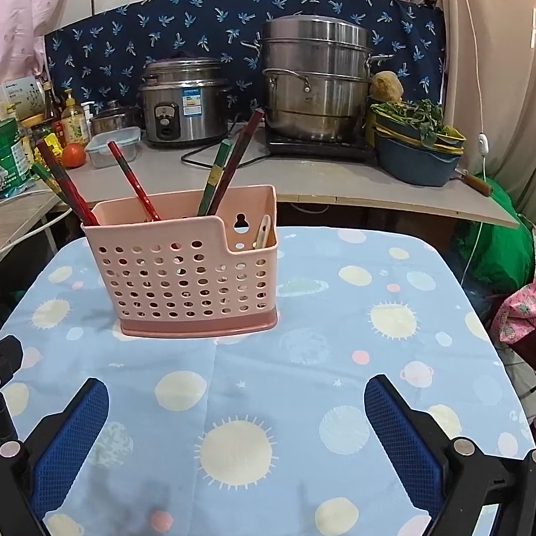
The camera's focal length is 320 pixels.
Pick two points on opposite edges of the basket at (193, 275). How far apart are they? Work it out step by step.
True span ≈ 15.8 cm
Edges: (177, 192), (190, 337)
Span in the image = sqrt((190 - 177)^2 + (337 - 192)^2) = 146 px
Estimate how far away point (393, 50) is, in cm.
71.8
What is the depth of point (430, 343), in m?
0.317
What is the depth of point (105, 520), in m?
0.197
